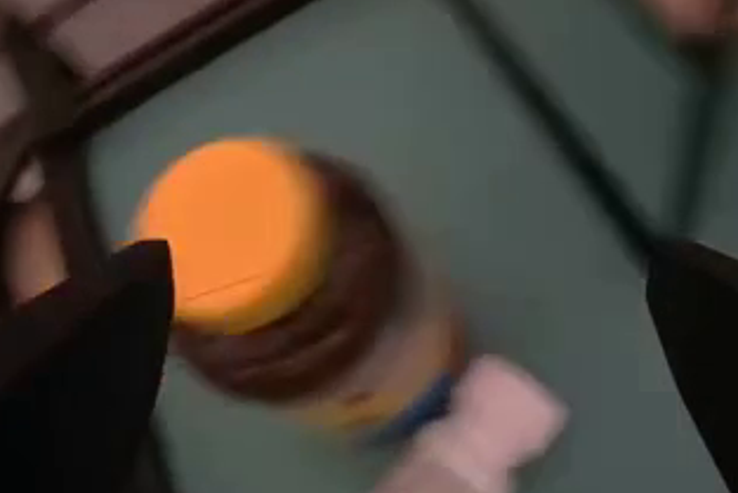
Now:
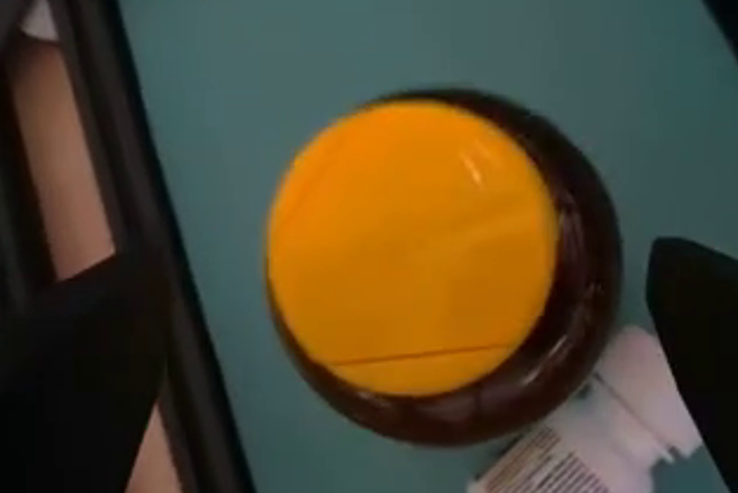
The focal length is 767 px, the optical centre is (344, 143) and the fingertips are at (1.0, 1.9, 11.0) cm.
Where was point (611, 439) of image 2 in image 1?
[471, 444]
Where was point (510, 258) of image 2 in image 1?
[289, 223]
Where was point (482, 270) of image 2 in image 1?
[272, 230]
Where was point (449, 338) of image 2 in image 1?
[252, 278]
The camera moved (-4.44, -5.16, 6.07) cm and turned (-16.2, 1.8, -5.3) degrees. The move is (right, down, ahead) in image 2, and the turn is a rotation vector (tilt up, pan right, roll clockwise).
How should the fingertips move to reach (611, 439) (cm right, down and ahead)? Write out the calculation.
In image 1: (471, 444)
Lens distortion: small
Without the rotation = (471, 444) rotated by (16.2, -1.8, 5.3) degrees = (422, 221)
Parallax in y = 221 - 439 = -218 px
Pixels from centre = 221 - 143 = 78 px
Depth = (focal length * move down - pixels from centre * move ahead) / parallax = (767 * (-5.16) - 78 * 6.07) / (-218) = (-3957.72 - 473.46) / (-218) = -4431.18 / (-218) = 20.3 cm
Right of the camera = (x - centre x) * depth / focal length = (611 - 344) * 20.3 / 767 = 7.1 cm
Down from the camera = (y - centre y) * depth / focal length = (439 - 143) * 20.3 / 767 = 7.8 cm
Offset = (right, down, depth) - fingertips = (7.1, 7.8, 20.3) - (1.0, 1.9, 11.0) = (6.1, 5.9, 9.3) cm
Between the fingers? no
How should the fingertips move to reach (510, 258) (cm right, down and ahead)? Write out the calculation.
In image 1: (289, 223)
Lens distortion: small
Without the rotation = (289, 223) rotated by (16.2, -1.8, 5.3) degrees = (267, -2)
Parallax in y = -2 - 258 = -260 px
Pixels from centre = -2 - 143 = -145 px
Depth = (focal length * move down - pixels from centre * move ahead) / parallax = (767 * (-5.16) - (-145) * 6.07) / (-260) = (-3957.72 - (-880.15)) / (-260) = -3077.57 / (-260) = 11.8 cm
Right of the camera = (x - centre x) * depth / focal length = (510 - 344) * 11.8 / 767 = 2.6 cm
Down from the camera = (y - centre y) * depth / focal length = (258 - 143) * 11.8 / 767 = 1.8 cm
Offset = (right, down, depth) - fingertips = (2.6, 1.8, 11.8) - (1.0, 1.9, 11.0) = (1.6, -0.1, 0.8) cm
Between the fingers? maybe
